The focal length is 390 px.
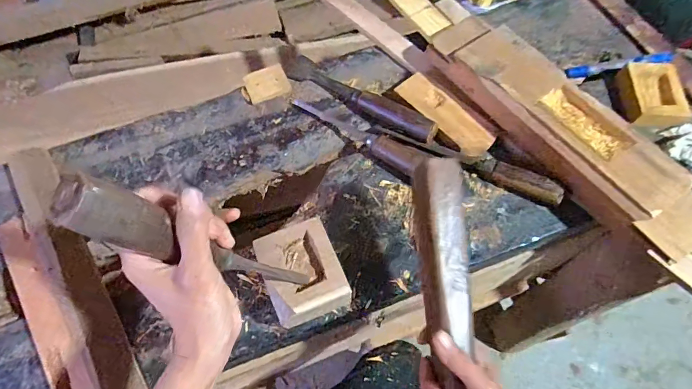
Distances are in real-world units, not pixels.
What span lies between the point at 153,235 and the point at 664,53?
72.7 cm

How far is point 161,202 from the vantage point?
26.4 cm

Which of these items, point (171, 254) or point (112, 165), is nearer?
point (171, 254)

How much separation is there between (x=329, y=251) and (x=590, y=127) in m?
0.361

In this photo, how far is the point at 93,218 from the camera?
209 mm

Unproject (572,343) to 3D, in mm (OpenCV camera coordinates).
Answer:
(599, 399, 1055)

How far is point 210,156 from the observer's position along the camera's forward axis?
558mm

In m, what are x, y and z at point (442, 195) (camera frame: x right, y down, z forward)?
(0.096, 0.001, 0.394)

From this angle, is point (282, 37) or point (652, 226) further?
point (282, 37)

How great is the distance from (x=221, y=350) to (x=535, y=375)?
1.014 meters

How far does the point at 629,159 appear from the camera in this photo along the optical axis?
472mm

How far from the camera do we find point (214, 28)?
1209mm

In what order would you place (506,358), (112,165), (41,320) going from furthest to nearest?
(506,358)
(112,165)
(41,320)

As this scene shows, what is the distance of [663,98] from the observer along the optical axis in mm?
573

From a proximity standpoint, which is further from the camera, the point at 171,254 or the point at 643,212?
the point at 643,212

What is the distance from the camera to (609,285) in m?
0.627

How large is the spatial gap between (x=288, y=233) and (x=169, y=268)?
0.644 feet

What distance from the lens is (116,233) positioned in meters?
0.223

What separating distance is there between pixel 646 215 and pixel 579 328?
76.4 cm

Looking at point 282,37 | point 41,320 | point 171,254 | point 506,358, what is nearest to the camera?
point 171,254

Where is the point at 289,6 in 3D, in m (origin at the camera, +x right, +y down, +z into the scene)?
(-0.185, -0.600, 1.244)

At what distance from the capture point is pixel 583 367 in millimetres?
1039

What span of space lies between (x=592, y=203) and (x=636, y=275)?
0.176m
